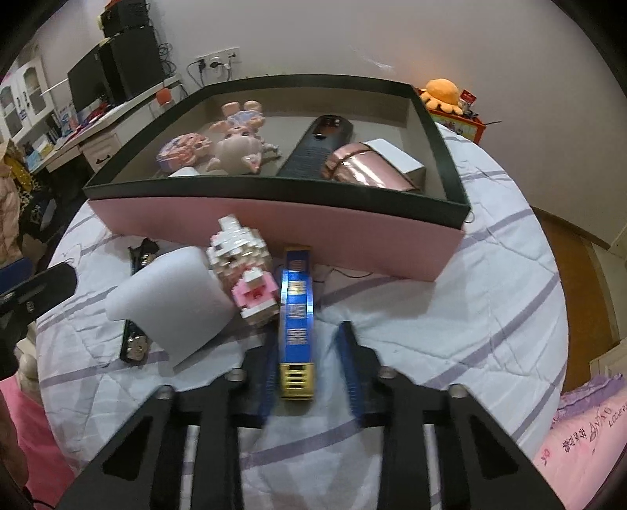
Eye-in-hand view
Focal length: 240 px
From where this photo was taken, how far away is pixel (x=252, y=82)? Round it. 24 cm
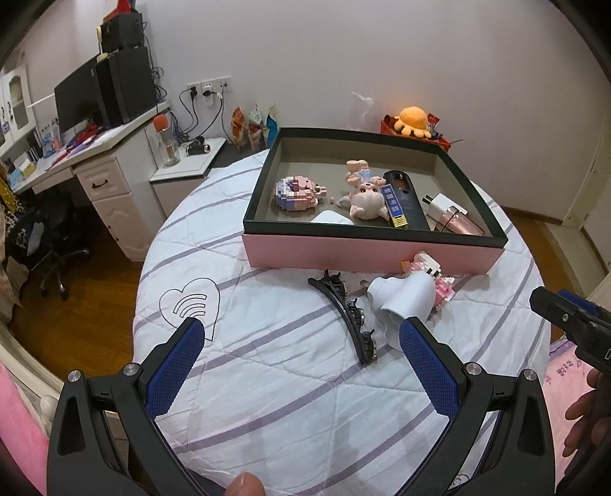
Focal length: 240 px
From where this photo was taken, how far away is pixel (x=347, y=73)? Round it. 88 cm
